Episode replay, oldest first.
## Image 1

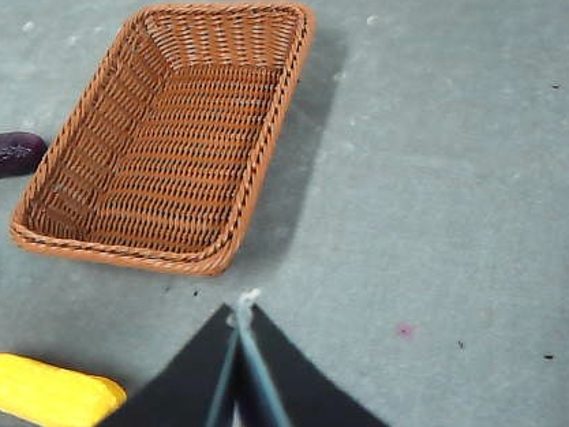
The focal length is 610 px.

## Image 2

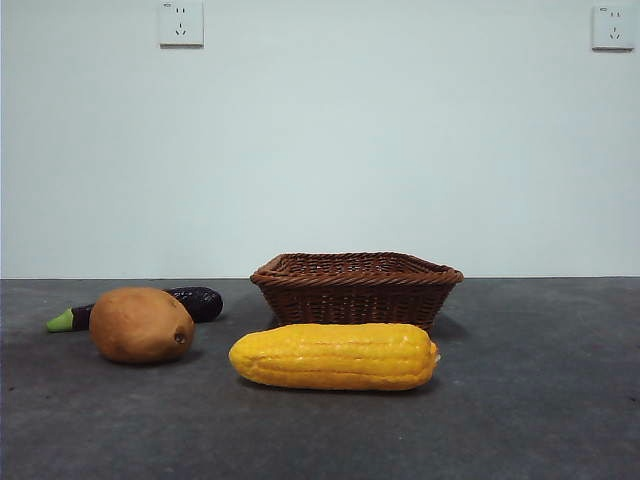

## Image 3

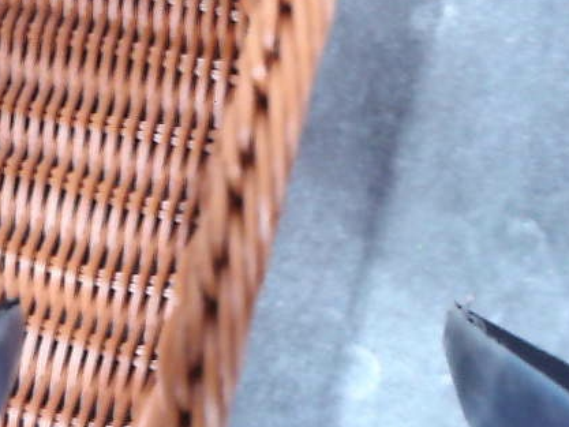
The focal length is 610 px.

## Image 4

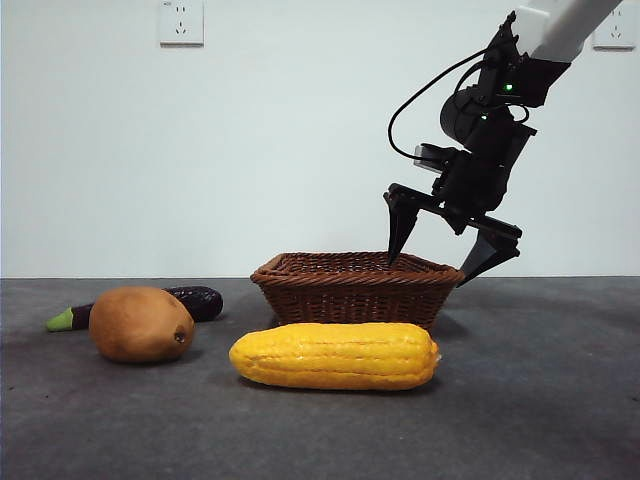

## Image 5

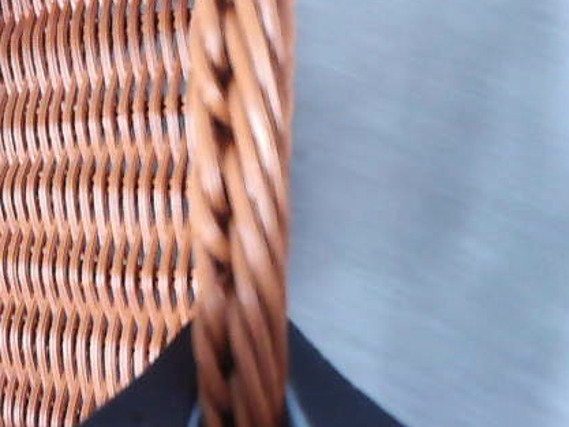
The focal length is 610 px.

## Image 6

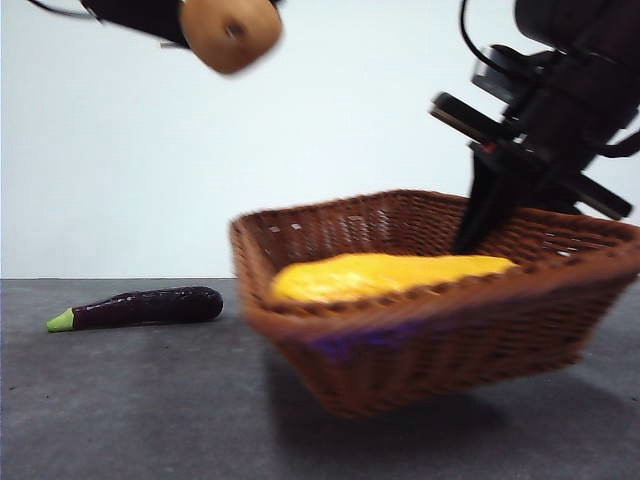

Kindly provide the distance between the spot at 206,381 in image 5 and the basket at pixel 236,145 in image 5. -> 3.4 cm.
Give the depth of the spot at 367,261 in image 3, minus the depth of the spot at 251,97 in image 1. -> -39.9 cm.
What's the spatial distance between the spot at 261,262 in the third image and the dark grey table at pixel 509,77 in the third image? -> 9.3 cm.
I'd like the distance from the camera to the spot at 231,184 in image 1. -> 51.3 cm.
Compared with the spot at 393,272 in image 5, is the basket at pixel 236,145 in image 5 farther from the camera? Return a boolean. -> False
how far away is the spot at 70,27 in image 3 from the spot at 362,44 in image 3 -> 8.8 cm.
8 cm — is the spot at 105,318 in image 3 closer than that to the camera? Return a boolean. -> False
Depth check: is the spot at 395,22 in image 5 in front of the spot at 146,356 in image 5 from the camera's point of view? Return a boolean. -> False
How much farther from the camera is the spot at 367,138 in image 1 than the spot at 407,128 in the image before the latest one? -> 32.4 cm.
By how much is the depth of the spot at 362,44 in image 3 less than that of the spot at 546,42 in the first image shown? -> 38.4 cm.
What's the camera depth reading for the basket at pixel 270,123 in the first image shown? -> 47.7 cm.
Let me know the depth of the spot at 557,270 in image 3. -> 16.3 cm.
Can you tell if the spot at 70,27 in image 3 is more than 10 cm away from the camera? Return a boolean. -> True
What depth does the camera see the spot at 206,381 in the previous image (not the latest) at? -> 8.8 cm.
